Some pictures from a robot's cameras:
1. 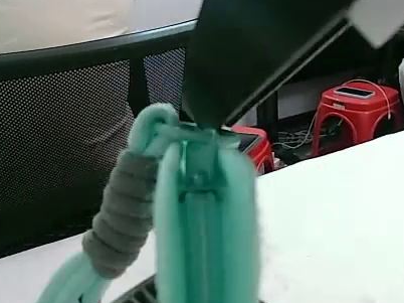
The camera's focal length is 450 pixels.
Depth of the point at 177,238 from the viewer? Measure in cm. around 10.1 cm
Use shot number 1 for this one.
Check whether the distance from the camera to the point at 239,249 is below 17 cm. yes
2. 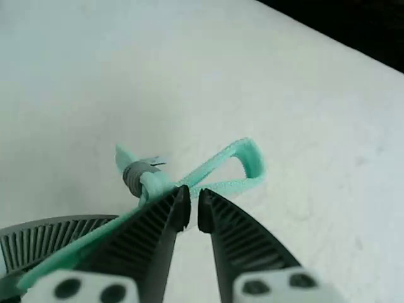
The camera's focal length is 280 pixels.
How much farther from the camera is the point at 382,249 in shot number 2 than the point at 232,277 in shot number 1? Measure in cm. 23.4 cm
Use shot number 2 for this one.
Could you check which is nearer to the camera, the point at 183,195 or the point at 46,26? the point at 183,195
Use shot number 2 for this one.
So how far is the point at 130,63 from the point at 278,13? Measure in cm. around 22.1 cm
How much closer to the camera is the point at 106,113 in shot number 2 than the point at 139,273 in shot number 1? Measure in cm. 5.7 cm
